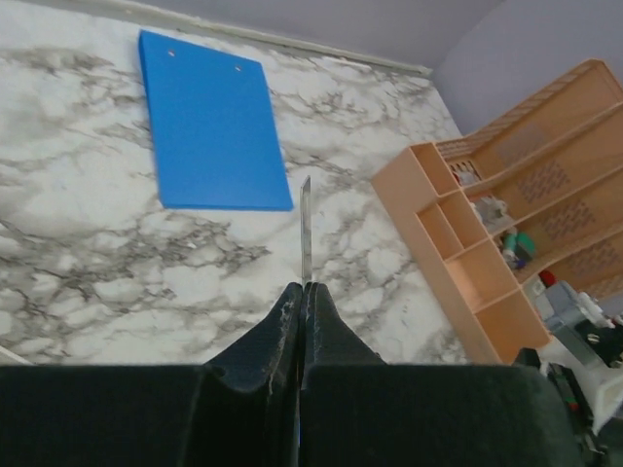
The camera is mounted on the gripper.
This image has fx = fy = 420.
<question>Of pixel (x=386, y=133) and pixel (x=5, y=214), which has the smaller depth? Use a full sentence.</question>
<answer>Between pixel (x=386, y=133) and pixel (x=5, y=214), the one that comes first in depth is pixel (x=5, y=214).</answer>
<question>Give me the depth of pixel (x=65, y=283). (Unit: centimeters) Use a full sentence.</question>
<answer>Judging by eye, pixel (x=65, y=283) is 35.8 centimetres from the camera.</answer>
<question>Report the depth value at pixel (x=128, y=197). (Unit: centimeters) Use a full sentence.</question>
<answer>Pixel (x=128, y=197) sits 42.2 centimetres from the camera.</answer>
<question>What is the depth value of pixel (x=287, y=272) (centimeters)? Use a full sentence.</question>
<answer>The z-distance from the camera to pixel (x=287, y=272) is 48.4 centimetres.</answer>
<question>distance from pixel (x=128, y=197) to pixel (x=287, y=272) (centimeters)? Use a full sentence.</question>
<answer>The estimated distance from pixel (x=287, y=272) to pixel (x=128, y=197) is 18.3 centimetres.</answer>
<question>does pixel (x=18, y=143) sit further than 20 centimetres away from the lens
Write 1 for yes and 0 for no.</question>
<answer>1</answer>
